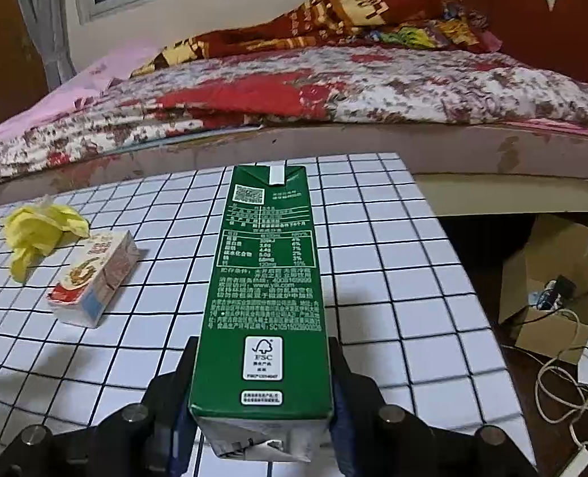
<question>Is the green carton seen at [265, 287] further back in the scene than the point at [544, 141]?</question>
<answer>No.</answer>
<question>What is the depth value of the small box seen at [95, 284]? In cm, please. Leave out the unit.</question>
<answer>27.9</answer>
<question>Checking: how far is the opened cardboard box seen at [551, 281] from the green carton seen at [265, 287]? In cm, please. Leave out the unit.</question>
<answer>98.7</answer>
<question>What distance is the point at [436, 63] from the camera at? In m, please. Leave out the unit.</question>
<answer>0.786</answer>
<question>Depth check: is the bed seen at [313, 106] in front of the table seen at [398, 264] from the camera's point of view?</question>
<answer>No.</answer>
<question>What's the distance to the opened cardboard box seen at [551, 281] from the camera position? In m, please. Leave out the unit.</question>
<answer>0.766</answer>
